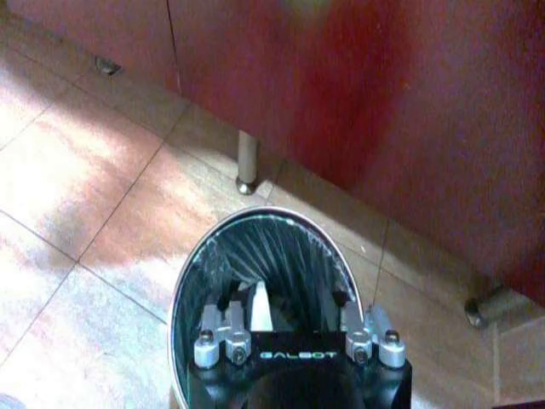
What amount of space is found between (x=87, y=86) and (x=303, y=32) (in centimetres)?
71.2

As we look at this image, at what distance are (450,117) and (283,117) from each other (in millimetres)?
238

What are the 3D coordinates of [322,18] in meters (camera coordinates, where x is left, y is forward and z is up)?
(-0.059, 0.347, 0.181)

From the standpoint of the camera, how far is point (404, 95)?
356 mm

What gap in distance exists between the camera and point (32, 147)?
2.234 ft

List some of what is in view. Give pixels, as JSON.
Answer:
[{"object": "white stick", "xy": [260, 308]}]

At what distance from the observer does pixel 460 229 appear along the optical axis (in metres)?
0.433

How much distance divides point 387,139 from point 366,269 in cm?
33.0

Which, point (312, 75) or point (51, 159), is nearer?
point (312, 75)

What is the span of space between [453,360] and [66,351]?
0.793m

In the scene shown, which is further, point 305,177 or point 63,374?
point 305,177

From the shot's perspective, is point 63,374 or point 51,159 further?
point 51,159

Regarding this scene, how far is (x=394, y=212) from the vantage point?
47.0 centimetres

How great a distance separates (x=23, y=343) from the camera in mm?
514

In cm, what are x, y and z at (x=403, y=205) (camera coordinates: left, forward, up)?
(-21.1, 45.5, 0.5)

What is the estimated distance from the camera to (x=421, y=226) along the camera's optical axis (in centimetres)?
46.2

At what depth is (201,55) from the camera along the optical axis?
0.464 meters

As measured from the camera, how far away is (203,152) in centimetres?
74.3
